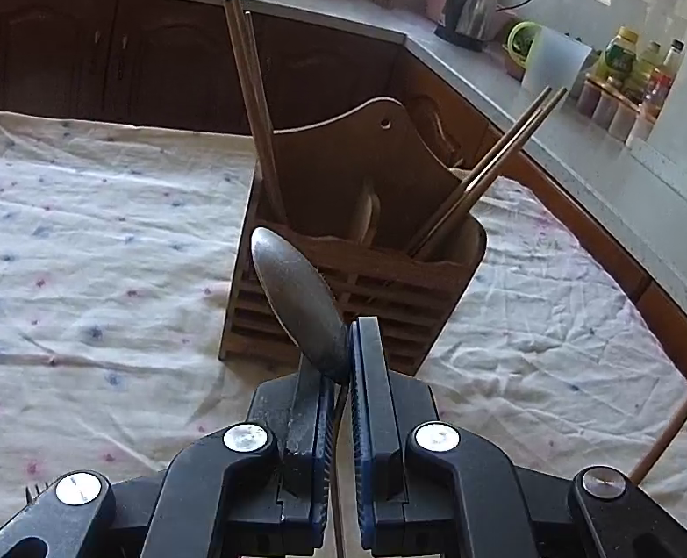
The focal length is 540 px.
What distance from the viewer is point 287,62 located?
1.228 metres

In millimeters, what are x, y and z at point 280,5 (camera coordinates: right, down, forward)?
(-146, -623, 1126)

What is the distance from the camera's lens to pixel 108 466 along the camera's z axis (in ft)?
0.888

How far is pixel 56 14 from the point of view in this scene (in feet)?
3.226

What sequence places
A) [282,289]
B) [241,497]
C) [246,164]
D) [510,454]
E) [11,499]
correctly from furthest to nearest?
[246,164], [510,454], [11,499], [282,289], [241,497]

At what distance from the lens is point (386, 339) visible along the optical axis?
36.2cm

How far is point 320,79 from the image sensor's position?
4.187ft

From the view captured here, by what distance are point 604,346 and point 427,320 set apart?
261mm

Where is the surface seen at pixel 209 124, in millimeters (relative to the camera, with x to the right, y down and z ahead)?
(-336, -380, 1281)

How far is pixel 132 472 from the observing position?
0.901 ft

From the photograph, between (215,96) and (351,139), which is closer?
(351,139)

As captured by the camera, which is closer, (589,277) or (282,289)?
(282,289)

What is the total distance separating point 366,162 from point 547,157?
1.843ft

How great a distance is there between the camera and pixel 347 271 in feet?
1.057

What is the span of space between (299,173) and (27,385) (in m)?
0.221

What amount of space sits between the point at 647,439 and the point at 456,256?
26.1cm

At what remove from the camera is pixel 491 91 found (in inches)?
39.83

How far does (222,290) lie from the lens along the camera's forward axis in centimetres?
41.4

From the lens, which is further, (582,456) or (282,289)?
(582,456)

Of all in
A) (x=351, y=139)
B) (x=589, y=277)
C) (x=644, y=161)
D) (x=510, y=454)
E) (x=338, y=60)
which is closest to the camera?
(x=351, y=139)

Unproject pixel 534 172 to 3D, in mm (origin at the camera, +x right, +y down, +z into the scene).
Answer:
(313, -167, 832)

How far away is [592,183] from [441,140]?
427 mm

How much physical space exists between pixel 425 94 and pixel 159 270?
0.920 m
